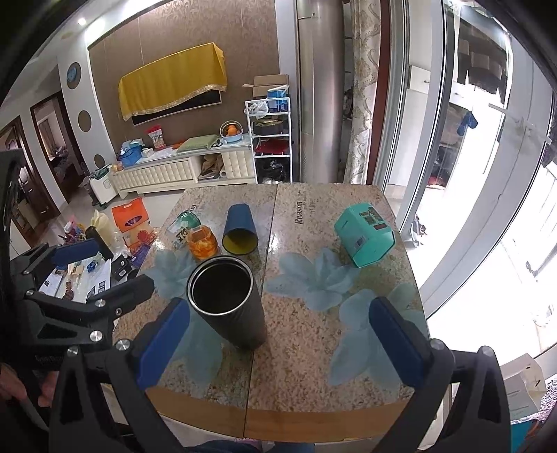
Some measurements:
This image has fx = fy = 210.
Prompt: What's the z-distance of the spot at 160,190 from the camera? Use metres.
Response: 1.911

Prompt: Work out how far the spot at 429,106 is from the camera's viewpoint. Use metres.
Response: 0.658

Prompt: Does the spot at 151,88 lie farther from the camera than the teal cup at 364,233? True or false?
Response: True

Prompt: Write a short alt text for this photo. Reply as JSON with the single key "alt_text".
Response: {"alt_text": "A gripper's view of a speckled table with several cups on it, in a cluttered room with a sliding glass door"}

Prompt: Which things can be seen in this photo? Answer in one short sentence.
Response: There are several cups on a table, a yellow cloth over a wall-mounted screen, a shelf rack, a curtain, a sliding door and a black gripper.

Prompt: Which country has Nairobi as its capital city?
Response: Kenya

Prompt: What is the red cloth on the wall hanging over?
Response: The cloth is yellow, and it hangs over a dark screen.

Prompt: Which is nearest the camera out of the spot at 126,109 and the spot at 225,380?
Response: spot at 225,380

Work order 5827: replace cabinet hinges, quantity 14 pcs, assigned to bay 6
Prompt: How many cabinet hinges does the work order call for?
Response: The work order calls for 14 pcs of cabinet hinges.

